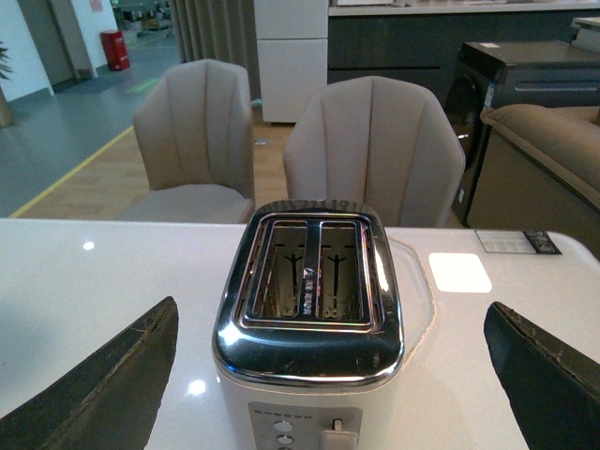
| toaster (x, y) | <309, 352> |
